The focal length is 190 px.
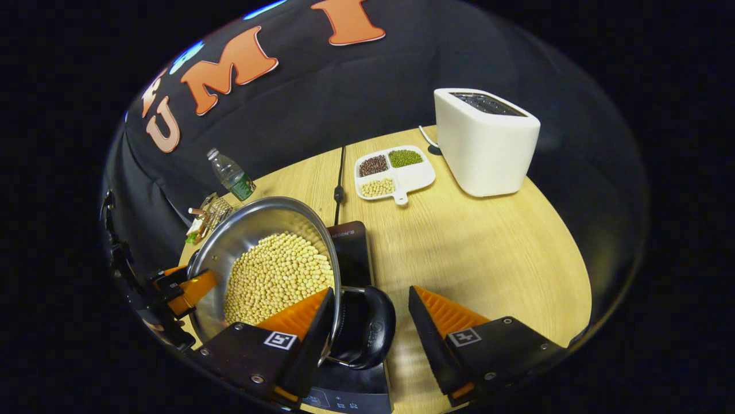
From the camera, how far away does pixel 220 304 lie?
0.19 m
